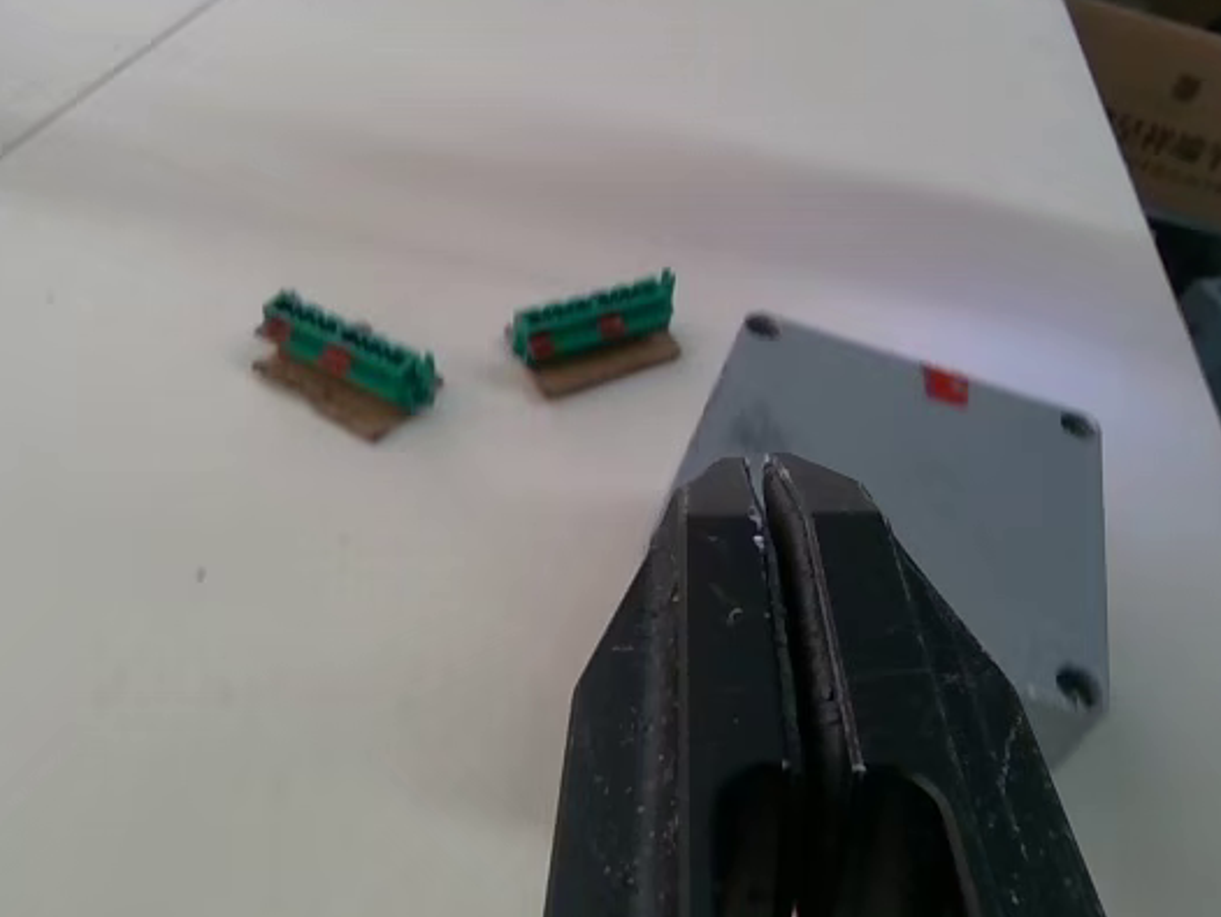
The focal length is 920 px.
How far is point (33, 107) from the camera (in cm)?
30.5
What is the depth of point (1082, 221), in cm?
35.9
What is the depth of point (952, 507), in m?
0.17
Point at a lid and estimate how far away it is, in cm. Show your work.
Location: (952, 463)
Edge pixels: (735, 342), (1106, 617)
Size in pixels = √((1106 - 735)² + (617 - 342)²) = 462 px
Actual size ≈ 8.8 cm
Depth = focal length × actual size / size in pixels = 920 × 8.8 / 462 = 17.5 cm
